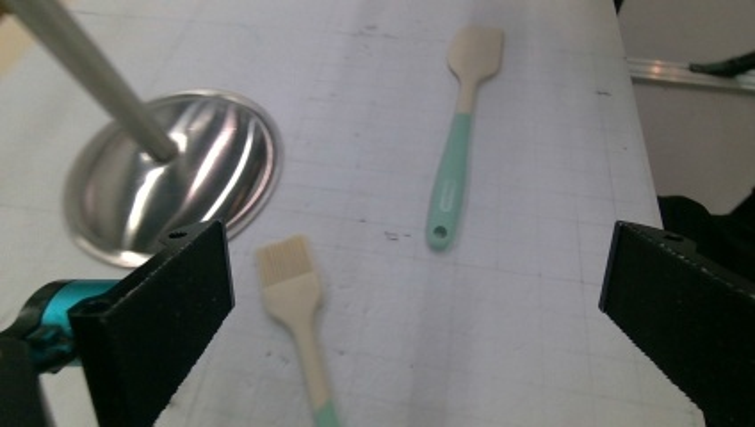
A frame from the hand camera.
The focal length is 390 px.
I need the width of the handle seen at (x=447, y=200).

about 0.018 metres

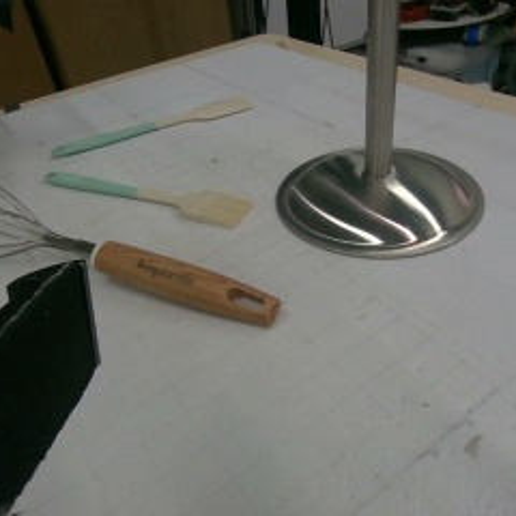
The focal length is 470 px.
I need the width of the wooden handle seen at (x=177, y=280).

about 0.022 metres

